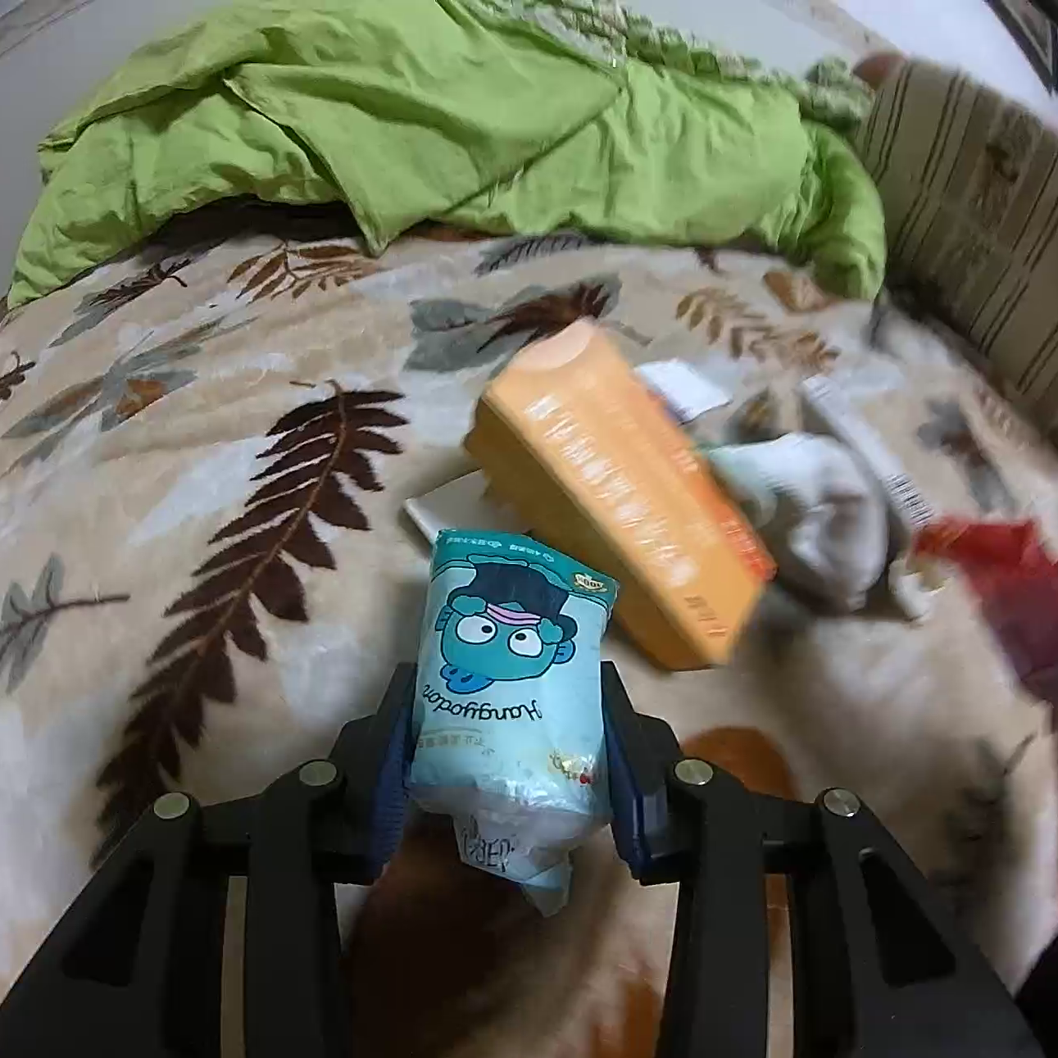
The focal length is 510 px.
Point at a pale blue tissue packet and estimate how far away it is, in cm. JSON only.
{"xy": [506, 711], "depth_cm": 9.1}
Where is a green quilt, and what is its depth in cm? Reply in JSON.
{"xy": [497, 116], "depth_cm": 32.0}
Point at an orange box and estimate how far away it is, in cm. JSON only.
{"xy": [569, 438], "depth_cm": 13.6}
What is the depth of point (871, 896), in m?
0.04
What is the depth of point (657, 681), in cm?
14.8
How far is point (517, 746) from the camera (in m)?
0.09
